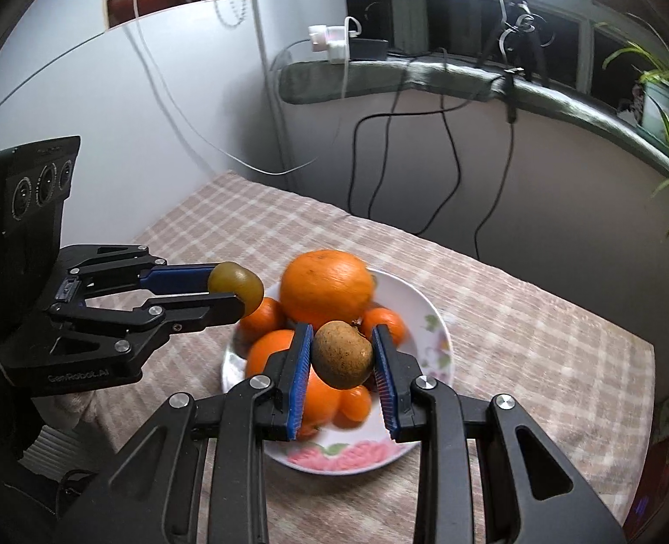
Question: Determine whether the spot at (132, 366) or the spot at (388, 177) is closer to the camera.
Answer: The spot at (132, 366)

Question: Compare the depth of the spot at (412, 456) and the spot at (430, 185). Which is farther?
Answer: The spot at (430, 185)

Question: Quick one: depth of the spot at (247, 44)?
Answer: 38.4 cm

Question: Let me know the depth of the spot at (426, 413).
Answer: 6.9 cm

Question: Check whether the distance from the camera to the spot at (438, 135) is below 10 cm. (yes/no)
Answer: No

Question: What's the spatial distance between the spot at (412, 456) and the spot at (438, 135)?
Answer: 39.3 cm

